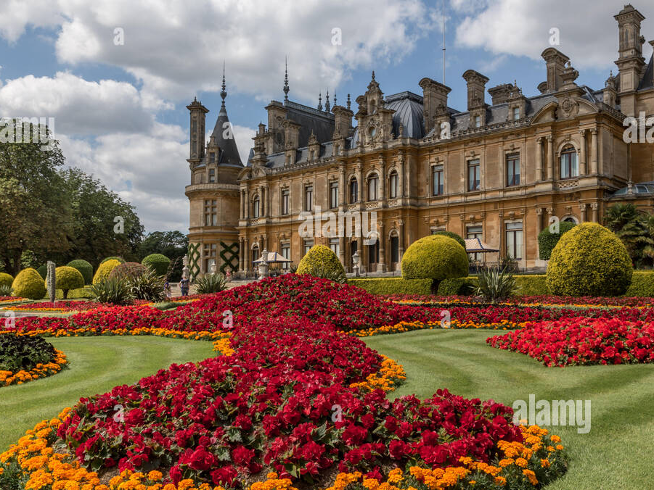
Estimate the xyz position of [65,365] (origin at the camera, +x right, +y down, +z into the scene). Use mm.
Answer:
(-4726, 2191, 10125)

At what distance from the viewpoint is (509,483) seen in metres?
4.62

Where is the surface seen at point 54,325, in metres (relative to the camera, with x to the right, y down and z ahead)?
(-7.31, 2.18, 15.08)

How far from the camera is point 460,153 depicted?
139ft

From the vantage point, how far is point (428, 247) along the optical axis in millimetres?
26542

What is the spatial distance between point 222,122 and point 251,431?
5827cm

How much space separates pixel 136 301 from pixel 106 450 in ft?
62.6

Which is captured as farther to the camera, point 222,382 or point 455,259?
point 455,259

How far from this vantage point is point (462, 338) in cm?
1270

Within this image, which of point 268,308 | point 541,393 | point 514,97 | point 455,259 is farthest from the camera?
point 514,97

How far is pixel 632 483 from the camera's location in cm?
468

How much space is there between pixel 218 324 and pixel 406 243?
1218 inches

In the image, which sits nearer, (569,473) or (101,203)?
(569,473)

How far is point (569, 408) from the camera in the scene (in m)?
6.72

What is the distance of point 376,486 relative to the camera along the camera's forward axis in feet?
14.3

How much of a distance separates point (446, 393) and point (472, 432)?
3.11ft

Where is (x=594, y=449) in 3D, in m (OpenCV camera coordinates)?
(2.68, 2.04, 5.47)

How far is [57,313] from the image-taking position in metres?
20.6

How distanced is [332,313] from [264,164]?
146 ft

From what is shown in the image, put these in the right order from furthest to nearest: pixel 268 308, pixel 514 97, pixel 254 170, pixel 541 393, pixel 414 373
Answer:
pixel 254 170 > pixel 514 97 > pixel 268 308 > pixel 414 373 > pixel 541 393

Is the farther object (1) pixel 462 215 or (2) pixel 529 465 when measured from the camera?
(1) pixel 462 215

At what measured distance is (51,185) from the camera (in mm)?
45230

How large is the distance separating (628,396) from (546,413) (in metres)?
1.46
